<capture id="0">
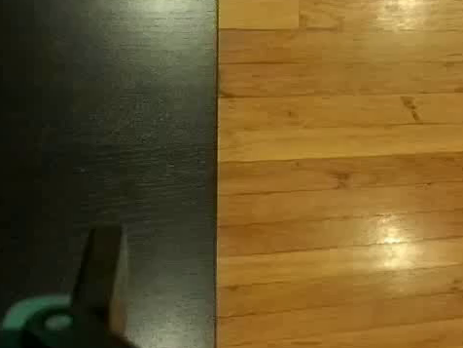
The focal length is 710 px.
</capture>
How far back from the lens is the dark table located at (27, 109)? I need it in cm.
54.0cm
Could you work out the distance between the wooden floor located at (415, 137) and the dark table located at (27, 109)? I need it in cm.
110.6cm
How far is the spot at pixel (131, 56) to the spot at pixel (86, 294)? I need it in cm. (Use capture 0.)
44.9cm
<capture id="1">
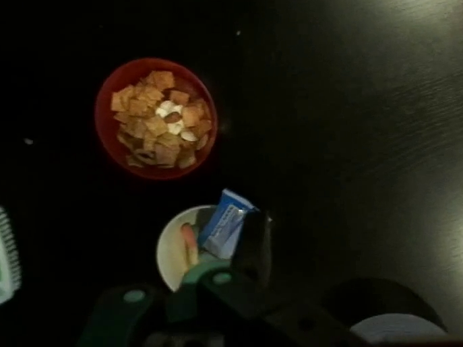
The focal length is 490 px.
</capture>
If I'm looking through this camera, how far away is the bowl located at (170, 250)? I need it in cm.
54.4cm
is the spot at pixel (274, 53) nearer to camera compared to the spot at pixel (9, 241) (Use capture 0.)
Nope
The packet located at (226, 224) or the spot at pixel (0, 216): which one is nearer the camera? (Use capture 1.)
The packet located at (226, 224)
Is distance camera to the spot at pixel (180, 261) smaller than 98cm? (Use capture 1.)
Yep
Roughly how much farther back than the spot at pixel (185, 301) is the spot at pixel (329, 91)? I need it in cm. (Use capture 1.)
39.8cm
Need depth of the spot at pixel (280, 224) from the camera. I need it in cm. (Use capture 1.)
56.4cm
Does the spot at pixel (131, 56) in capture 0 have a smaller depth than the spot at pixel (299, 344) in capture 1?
Nope
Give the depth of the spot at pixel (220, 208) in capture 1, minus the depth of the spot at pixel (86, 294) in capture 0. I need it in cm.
34.9cm
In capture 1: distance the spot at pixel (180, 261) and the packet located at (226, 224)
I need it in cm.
9.2cm
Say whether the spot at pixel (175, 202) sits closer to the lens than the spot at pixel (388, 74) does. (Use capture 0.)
Yep
